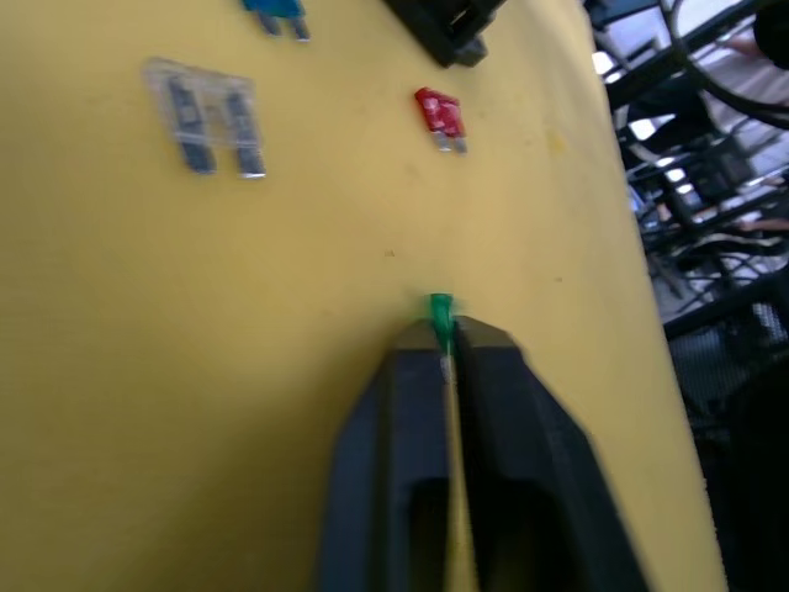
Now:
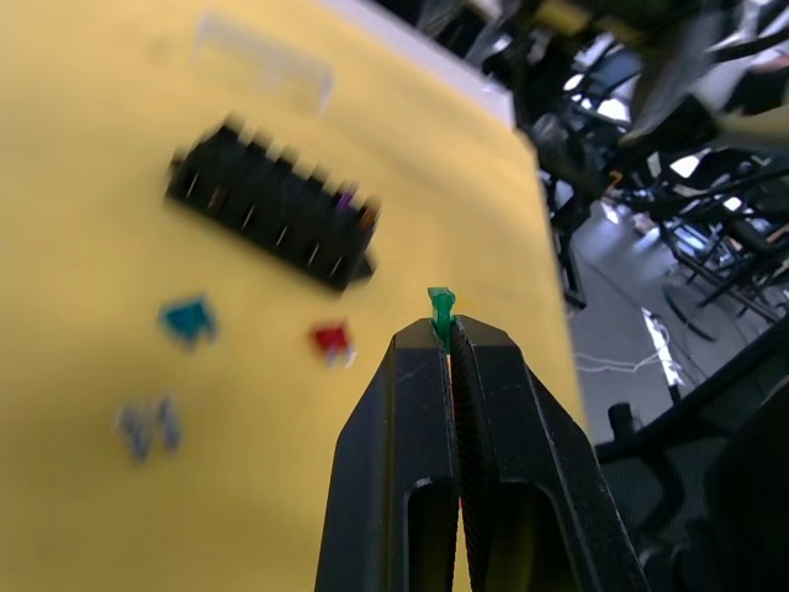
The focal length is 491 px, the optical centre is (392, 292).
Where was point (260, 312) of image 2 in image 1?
[358, 35]
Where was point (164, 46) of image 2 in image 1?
out of view
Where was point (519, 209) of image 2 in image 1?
[584, 73]
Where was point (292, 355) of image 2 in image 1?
[399, 110]
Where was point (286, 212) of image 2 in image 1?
out of view
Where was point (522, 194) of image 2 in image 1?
[583, 61]
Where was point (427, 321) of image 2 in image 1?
on the gripper
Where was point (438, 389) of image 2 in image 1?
on the gripper
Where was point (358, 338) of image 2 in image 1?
[465, 126]
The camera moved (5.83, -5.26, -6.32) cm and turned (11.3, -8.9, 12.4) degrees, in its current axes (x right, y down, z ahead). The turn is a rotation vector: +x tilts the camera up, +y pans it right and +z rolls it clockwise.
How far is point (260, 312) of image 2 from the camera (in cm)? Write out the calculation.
Match in image 1: (358, 35)
Lens distortion: small
Corrected for the turn = (358, 35) rotated by (-11.3, 8.9, -12.4) degrees = (394, 153)
Disparity in y = 153 − 312 = -159 px
Pixels from centre = 153 − 292 = -139 px
Depth = (focal length × move down − pixels from centre × move ahead) ÷ disparity = (491 × (-5.26) − (-139) × (-6.32)) ÷ (-159) = (-2582.66 − 878.48) ÷ (-159) = -3461.14 ÷ (-159) = 21.8 cm
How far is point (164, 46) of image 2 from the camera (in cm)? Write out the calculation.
Match in image 1: out of view, so can't triangulate
Estimated depth ≈ 32.1 cm
